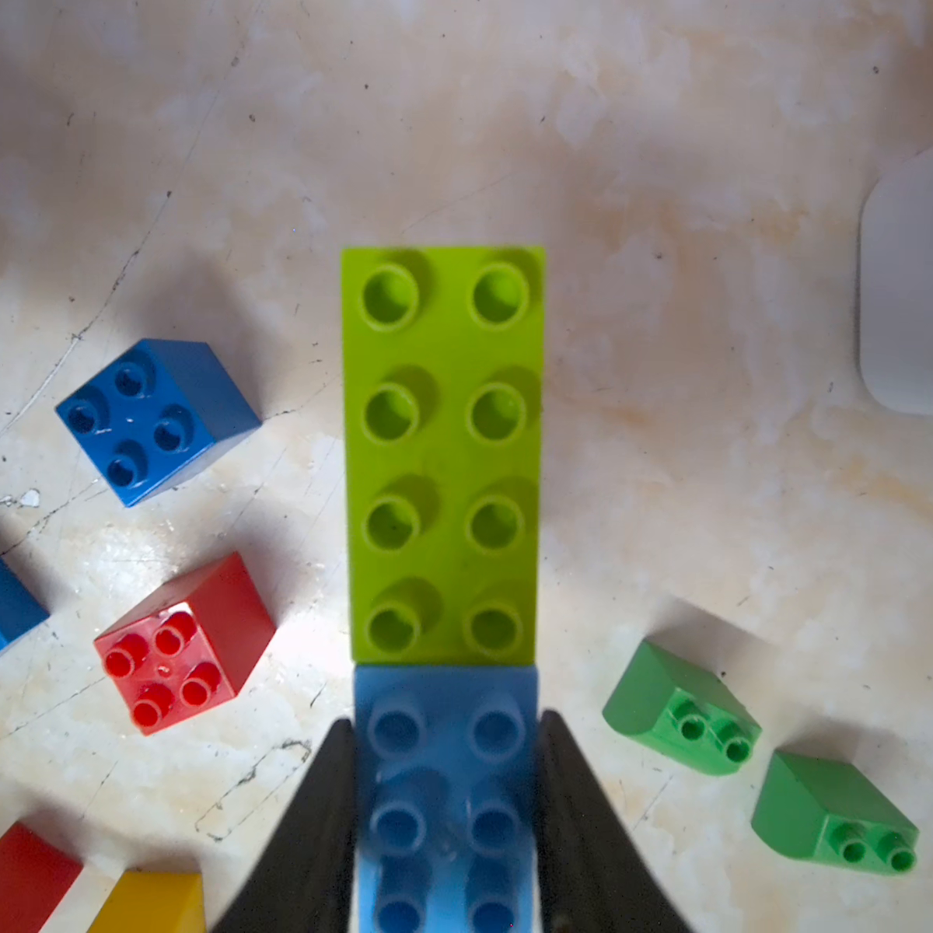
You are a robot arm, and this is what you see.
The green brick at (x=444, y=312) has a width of 0.030 meters.
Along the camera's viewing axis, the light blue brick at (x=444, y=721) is 0.085 meters out.
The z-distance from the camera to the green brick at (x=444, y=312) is 0.079 meters.
